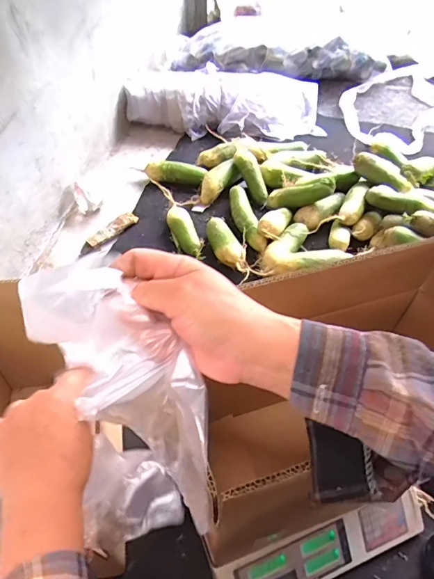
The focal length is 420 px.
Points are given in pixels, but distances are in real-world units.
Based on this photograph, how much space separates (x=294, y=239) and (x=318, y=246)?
8.4cm

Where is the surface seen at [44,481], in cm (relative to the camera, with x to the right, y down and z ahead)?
(-12.2, 13.6, 29.8)

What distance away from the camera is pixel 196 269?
28.6cm

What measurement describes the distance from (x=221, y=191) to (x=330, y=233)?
1.016ft

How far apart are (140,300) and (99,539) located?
277 millimetres

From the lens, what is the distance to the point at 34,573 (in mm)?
250

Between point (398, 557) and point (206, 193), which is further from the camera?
point (206, 193)

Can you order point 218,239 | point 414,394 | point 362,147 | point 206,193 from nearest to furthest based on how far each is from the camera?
point 414,394
point 218,239
point 206,193
point 362,147

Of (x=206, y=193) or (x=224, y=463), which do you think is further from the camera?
(x=206, y=193)

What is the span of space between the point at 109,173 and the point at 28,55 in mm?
414

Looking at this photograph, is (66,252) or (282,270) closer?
(282,270)

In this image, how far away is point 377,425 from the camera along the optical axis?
0.266m

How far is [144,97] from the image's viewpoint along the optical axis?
51.66 inches

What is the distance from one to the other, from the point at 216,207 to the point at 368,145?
0.553 metres

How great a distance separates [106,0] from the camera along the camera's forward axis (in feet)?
3.929

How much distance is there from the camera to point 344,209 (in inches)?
40.80

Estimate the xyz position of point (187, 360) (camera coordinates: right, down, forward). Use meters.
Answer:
(-0.021, 0.051, 0.300)

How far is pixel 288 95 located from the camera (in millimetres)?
1355

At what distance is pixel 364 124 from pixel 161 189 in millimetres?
799

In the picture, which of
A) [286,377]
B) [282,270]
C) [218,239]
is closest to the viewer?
[286,377]

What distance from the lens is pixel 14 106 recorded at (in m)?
0.881

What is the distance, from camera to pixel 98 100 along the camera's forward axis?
48.89 inches

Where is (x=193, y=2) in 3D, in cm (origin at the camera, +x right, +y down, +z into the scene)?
(-10.6, -126.9, 186.5)
